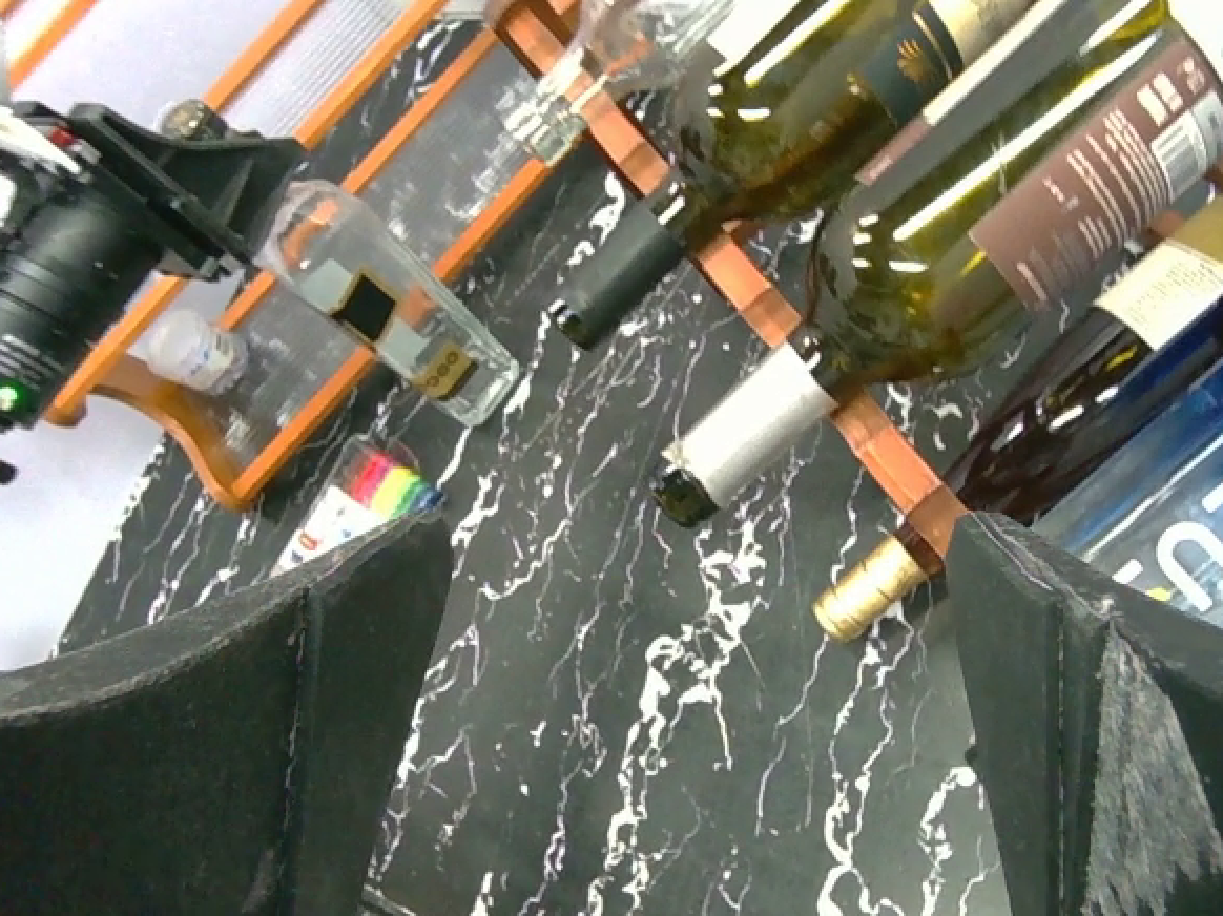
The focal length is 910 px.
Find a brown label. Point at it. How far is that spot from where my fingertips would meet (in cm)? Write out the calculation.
Where the fingertips would meet: at (699, 529), depth ≈ 14.9 cm
Brown label: at (1150, 137), depth ≈ 25.3 cm
Forward = object depth - fingertip depth = 25.3 - 14.9 = 10.4 cm
Right of the fingertips ≈ 12.0 cm
Down from the fingertips ≈ -9.7 cm
Straight-line distance = sqrt(forward^2 + right^2 + down^2) = sqrt(10.4^2 + 12.0^2 + (-9.7)^2) = 18.6 cm
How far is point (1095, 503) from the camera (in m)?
0.33
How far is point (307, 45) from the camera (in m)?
0.69
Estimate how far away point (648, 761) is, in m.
0.55
